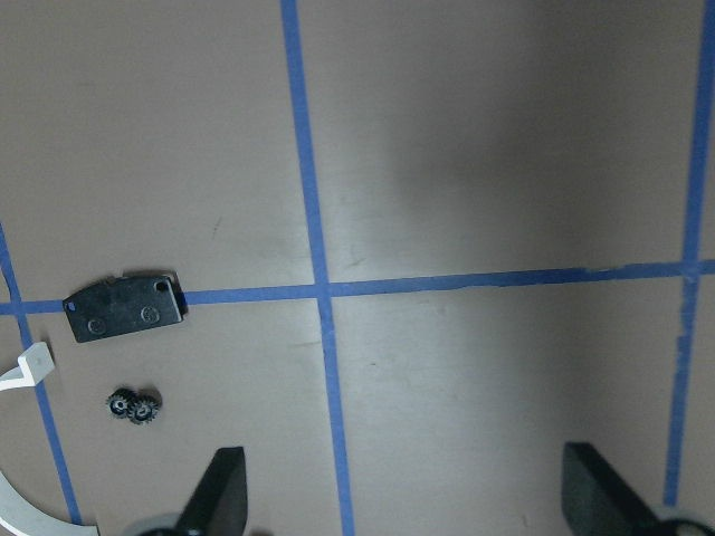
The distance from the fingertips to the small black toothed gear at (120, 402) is 31.7 cm.
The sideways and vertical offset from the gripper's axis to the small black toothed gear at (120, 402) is 20.1 cm left and 7.3 cm down.
